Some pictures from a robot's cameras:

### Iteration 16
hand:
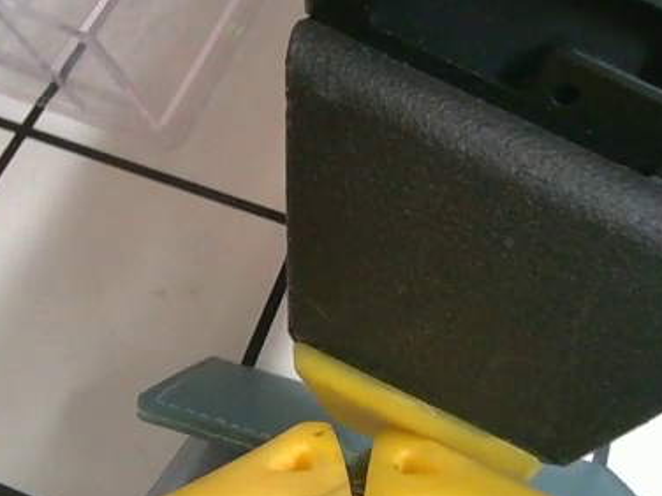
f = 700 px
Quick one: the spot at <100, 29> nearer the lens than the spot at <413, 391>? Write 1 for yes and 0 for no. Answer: 0
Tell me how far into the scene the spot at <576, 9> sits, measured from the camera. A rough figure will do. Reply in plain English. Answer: The depth is 65 millimeters.
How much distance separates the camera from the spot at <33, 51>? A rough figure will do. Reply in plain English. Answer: It's roughly 239 millimeters from the lens.

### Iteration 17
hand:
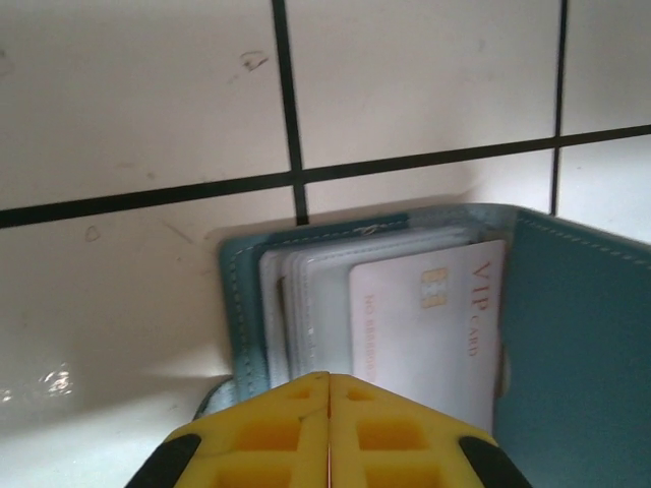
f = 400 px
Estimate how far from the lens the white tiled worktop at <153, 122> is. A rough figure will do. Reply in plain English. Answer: It's roughly 93 millimeters from the lens.
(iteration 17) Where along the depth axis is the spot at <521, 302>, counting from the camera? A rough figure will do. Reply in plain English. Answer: 123 millimeters or so.

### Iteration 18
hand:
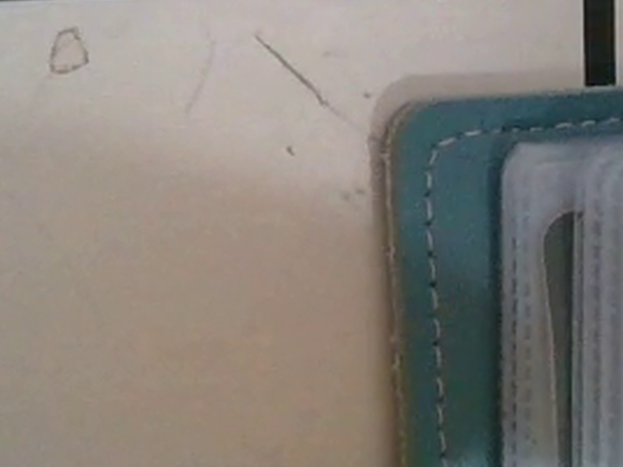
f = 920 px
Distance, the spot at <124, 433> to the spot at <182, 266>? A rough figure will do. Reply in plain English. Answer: It comes to 16 millimeters.
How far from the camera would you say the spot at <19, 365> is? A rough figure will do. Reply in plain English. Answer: I'd estimate 81 millimeters.
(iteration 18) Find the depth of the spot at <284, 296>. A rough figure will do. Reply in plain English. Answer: 87 millimeters, roughly.
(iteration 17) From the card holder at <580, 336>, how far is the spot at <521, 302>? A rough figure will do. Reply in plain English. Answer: 20 millimeters

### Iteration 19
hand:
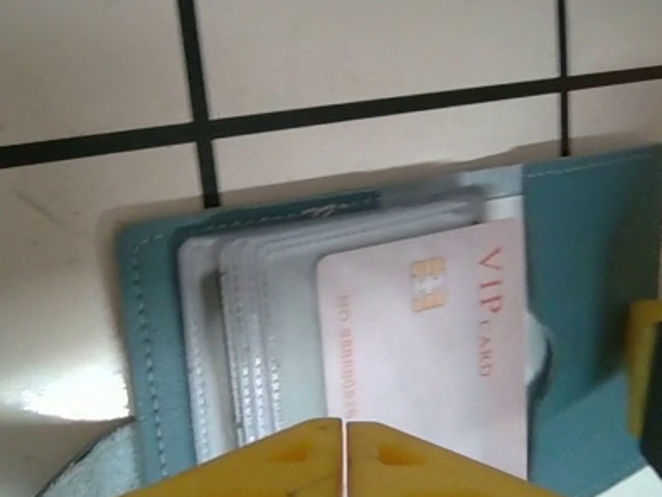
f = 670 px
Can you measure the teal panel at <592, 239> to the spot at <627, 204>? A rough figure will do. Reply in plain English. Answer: I get 17 millimeters.
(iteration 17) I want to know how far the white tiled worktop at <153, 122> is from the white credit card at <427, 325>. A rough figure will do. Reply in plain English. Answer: 94 millimeters or so.
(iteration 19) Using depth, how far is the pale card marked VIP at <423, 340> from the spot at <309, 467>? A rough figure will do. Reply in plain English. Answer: 83 millimeters
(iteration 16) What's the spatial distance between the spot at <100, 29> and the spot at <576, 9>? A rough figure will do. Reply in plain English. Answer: My estimate is 217 millimeters.
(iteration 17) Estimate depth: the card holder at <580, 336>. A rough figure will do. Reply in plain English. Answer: Depth: 106 millimeters.
